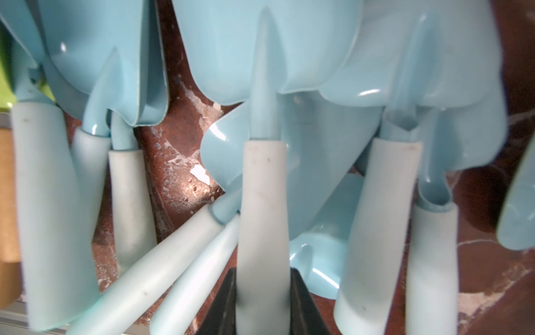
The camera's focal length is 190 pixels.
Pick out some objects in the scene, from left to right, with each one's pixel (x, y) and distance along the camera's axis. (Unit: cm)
1. lime green plastic object: [44, 87], 10.2 cm
2. wooden handle: [134, 232], 12.0 cm
3. wooden handle: [376, 240], 8.5 cm
4. wooden handle: [432, 282], 10.5 cm

